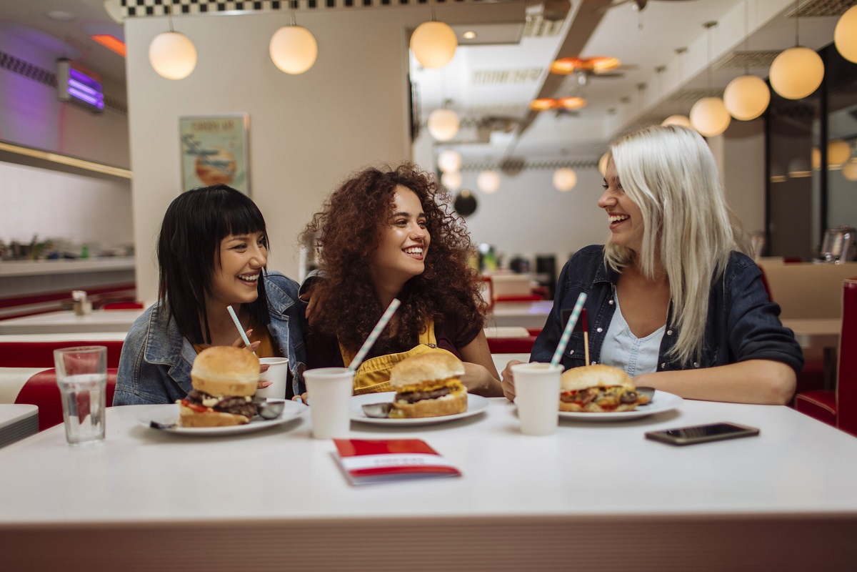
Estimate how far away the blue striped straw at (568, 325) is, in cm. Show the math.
Endpoints: (585, 293), (553, 366)
Actual span ≈ 14.6 cm
Apparent span = √((585 − 553)² + (366 − 293)²) = 80 px
Focal length ≈ 690 px
Distance from the camera = focal length × actual span ÷ apparent span = 690 × 14.6 ÷ 80 = 125.9 cm
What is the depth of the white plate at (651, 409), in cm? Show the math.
Endpoints: (569, 420), (680, 397)
Actual span ≈ 21.4 cm
Apparent span = √((680 − 569)² + (420 − 397)²) = 113 px
Distance from the camera = focal length × actual span ÷ apparent span = 690 × 21.4 ÷ 113 = 130.7 cm
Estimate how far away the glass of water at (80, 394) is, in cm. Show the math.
Endpoints: (79, 347), (86, 441)
Actual span ≈ 16.8 cm
Apparent span = √((86 − 79)² + (441 − 347)²) = 94 px
Distance from the camera = focal length × actual span ÷ apparent span = 690 × 16.8 ÷ 94 = 123.3 cm
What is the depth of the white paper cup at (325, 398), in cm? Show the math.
Endpoints: (329, 367), (329, 439)
Actual span ≈ 12.6 cm
Apparent span = 439 − 367 = 72 px
Distance from the camera = focal length × actual span ÷ apparent span = 690 × 12.6 ÷ 72 = 120.8 cm
